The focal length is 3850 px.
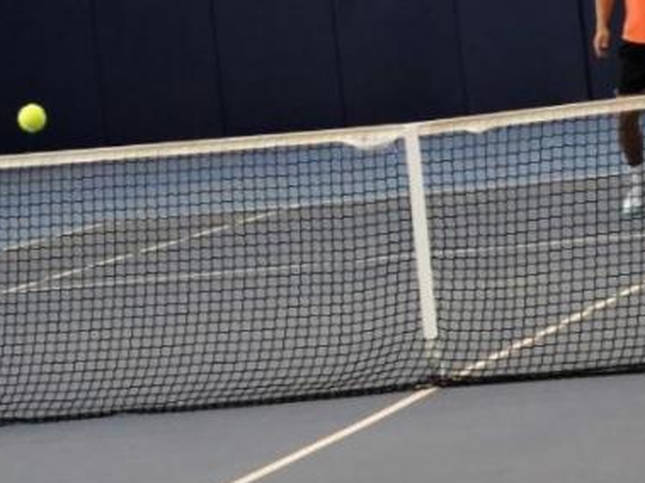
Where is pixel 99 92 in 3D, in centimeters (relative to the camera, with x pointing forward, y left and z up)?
(3314, 192, 128)

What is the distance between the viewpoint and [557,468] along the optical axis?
11.2 m

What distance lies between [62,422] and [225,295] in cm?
420

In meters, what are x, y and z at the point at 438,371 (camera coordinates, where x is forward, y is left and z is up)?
(14.09, -0.42, -0.48)

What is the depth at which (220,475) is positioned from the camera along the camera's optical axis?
11852mm

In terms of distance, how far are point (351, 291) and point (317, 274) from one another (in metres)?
1.14

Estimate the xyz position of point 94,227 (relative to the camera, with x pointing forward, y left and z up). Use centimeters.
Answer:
(2311, 137, 9)

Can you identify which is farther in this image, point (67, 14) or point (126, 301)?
point (67, 14)

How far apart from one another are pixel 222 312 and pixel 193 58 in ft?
50.8

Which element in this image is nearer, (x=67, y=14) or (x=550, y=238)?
(x=550, y=238)

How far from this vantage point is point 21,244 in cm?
2356

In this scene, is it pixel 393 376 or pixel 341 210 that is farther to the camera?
pixel 341 210

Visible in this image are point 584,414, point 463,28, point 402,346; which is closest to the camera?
point 584,414

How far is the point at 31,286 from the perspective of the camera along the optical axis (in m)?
20.0

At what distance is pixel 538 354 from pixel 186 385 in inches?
56.4

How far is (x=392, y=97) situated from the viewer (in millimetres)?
32316

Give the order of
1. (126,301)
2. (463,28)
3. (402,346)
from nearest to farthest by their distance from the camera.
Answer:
(402,346) → (126,301) → (463,28)

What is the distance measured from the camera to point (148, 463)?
12.5 meters

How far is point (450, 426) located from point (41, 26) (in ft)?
68.8

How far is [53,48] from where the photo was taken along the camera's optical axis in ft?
109

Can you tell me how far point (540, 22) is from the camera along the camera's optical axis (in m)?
31.5

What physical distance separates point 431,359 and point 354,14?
1809cm

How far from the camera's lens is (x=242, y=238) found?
21.6m
